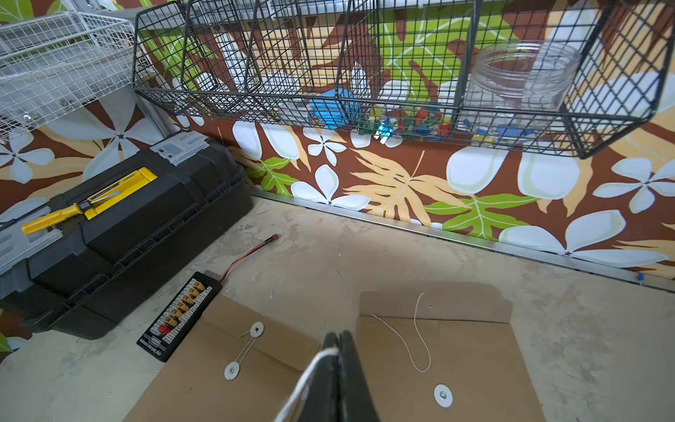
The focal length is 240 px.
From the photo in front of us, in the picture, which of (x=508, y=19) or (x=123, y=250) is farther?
(x=123, y=250)

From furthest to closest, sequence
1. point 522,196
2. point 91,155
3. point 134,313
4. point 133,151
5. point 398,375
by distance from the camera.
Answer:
point 133,151 > point 91,155 > point 134,313 > point 522,196 > point 398,375

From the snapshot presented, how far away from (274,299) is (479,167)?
435mm

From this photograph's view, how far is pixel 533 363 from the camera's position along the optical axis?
339 millimetres

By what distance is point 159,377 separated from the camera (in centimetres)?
38.9

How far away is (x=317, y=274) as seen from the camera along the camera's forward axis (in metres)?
0.479

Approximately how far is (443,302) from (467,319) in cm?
4.0

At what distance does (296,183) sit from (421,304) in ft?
1.321

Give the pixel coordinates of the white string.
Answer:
(305,376)

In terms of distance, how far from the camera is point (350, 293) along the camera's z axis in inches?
17.43

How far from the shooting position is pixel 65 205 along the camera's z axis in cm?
42.7

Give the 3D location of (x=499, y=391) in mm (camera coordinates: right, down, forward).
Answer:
(222, 230, 322)

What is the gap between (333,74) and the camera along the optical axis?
39.6cm

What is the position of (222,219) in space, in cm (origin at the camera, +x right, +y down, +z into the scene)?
(-26.9, 2.1, 56.3)

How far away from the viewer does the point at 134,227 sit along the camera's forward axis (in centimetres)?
42.2

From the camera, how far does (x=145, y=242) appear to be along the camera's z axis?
1.436 ft

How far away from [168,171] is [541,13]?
1.982 feet

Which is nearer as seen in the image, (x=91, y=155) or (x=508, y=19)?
(x=508, y=19)
